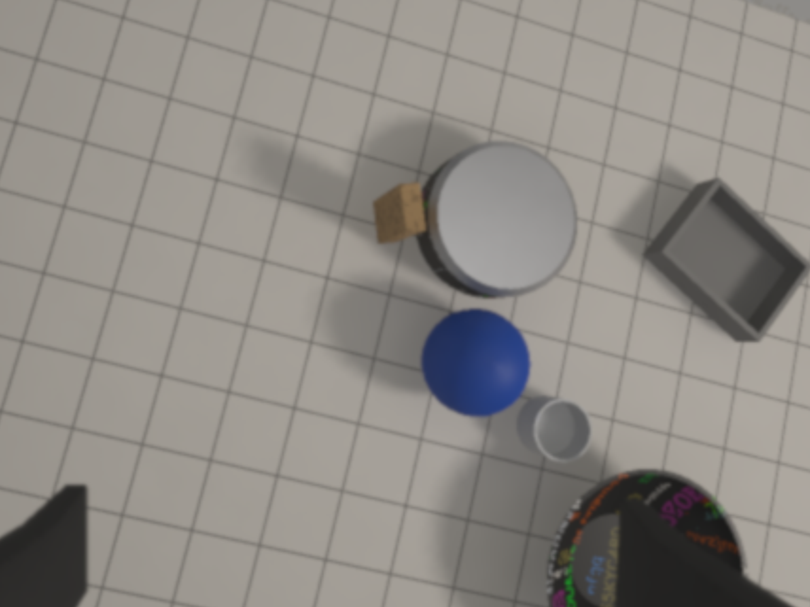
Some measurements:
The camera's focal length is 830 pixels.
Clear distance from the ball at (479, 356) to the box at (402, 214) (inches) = 2 inches
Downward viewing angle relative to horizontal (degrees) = 75°
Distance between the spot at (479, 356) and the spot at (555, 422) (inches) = 3 inches
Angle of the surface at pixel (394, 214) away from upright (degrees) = 1°
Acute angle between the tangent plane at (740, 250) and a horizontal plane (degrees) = 0°
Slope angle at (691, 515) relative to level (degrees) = 54°
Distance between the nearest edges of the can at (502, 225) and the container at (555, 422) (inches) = 2 inches
